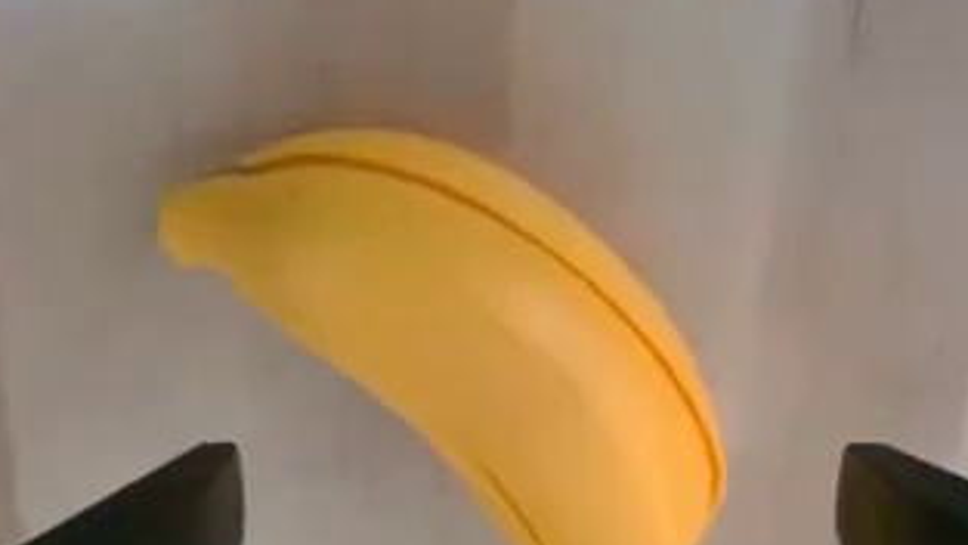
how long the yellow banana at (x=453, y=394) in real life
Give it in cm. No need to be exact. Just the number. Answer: 9
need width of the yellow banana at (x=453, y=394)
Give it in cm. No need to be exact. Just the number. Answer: 4
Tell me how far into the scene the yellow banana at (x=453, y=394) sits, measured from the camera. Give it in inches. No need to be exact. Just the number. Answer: 5
